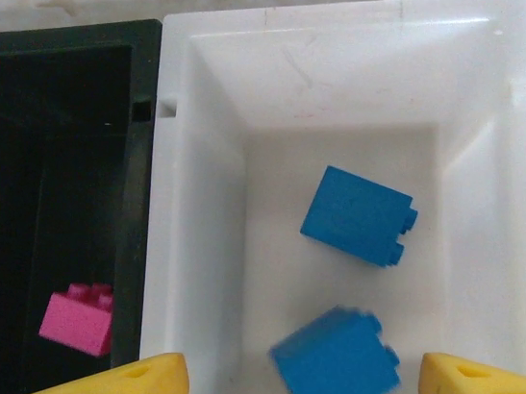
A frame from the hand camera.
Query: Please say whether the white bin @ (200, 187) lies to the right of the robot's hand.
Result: No
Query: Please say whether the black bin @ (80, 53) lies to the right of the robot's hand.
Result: No
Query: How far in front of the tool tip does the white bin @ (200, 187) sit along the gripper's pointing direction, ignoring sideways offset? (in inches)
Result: 2.4 inches from the fingertips.
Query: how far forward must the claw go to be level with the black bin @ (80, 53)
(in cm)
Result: It's 8.2 centimeters.
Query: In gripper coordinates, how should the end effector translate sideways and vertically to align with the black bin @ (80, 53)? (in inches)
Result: It's 3.2 inches left and 2.8 inches up.
